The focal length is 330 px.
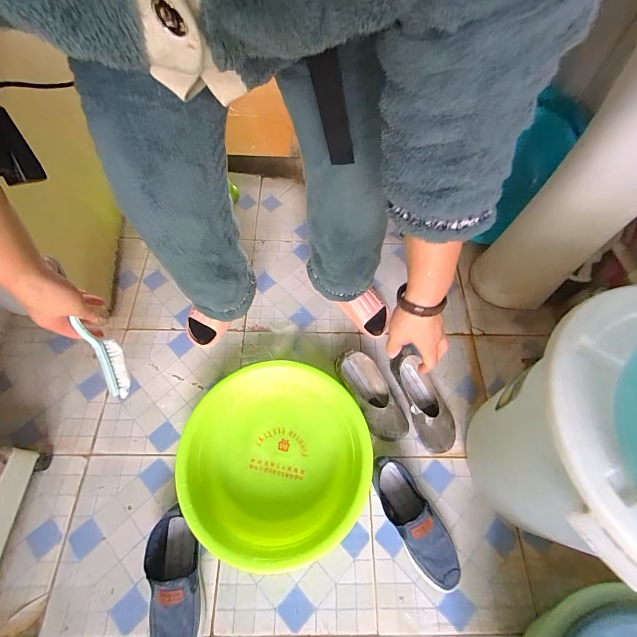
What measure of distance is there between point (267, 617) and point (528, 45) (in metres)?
0.84

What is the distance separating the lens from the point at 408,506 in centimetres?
67.0

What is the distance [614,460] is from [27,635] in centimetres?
94.1

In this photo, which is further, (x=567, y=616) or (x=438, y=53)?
(x=567, y=616)

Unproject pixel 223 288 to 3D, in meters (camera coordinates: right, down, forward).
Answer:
(-0.188, -0.060, 0.659)

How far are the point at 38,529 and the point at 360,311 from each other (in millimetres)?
800

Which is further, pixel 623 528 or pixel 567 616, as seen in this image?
pixel 567 616

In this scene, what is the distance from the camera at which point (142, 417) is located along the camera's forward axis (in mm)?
759

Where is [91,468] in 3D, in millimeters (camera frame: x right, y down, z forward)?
(-481, 317, 708)

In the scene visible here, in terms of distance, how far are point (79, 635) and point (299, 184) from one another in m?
1.17

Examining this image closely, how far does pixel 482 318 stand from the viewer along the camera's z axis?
89.5 cm

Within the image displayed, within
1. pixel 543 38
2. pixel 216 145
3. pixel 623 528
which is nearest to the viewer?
pixel 543 38

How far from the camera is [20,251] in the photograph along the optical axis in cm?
35.8

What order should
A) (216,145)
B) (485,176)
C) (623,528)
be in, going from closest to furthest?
(485,176), (623,528), (216,145)

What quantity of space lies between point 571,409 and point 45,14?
22.21 inches

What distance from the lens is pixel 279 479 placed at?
0.71m

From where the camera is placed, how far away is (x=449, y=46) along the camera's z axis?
0.681ft

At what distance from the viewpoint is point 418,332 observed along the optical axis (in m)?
0.42

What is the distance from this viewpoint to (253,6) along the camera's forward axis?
0.18 metres

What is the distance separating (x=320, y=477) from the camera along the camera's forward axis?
711 millimetres

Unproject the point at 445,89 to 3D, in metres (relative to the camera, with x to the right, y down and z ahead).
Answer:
(0.090, -0.161, 0.237)

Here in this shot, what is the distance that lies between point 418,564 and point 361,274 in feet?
1.84
